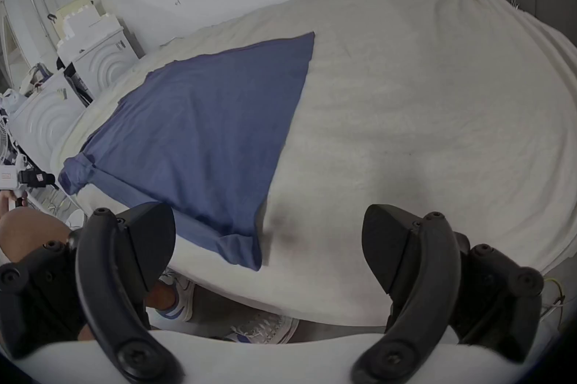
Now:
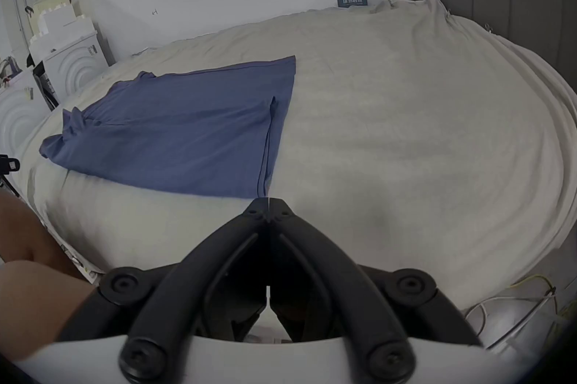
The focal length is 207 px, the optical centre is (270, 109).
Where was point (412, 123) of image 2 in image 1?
[427, 112]
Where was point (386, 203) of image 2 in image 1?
[387, 200]
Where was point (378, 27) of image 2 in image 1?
[400, 3]
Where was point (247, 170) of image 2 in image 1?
[258, 161]
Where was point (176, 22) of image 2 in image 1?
[199, 10]
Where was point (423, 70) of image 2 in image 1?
[444, 51]
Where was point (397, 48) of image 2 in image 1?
[419, 26]
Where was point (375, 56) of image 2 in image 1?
[395, 36]
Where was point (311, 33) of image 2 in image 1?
[332, 13]
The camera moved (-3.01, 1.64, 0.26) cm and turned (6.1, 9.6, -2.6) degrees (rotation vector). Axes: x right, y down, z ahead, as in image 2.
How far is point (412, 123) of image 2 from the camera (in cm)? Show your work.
In image 1: (427, 112)
Lens distortion: too large to triangulate
Depth ≈ 21.3 cm
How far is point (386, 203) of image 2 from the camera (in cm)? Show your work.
In image 1: (387, 200)
Lens distortion: too large to triangulate
Depth ≈ 15.0 cm
